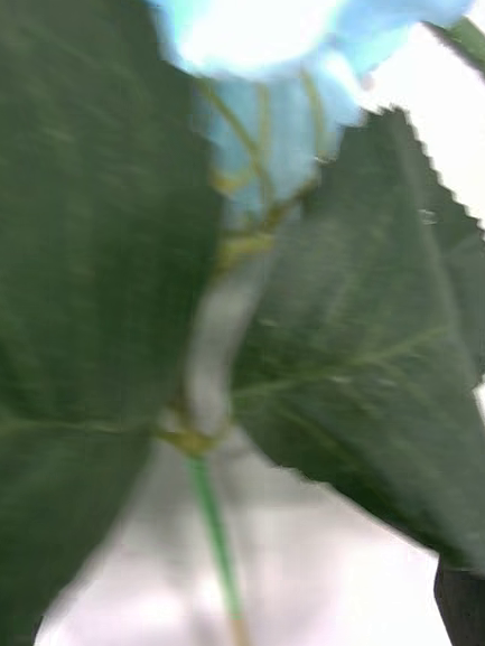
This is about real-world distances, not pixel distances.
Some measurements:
The Euclidean distance from the point at <414, 577> to the point at <268, 176> measures 125mm.
The Euclidean distance from the point at <444, 461> to the point at <378, 401> measures 16mm.
The Euclidean distance from the point at <444, 527> to the point at <238, 271> measures 73mm.
Depth comparison of the point at <414, 577> and the point at <378, 401>: the farther is the point at <414, 577>.
Measured from the camera, the farther of the point at <444, 461> and the point at <244, 260> is the point at <244, 260>.
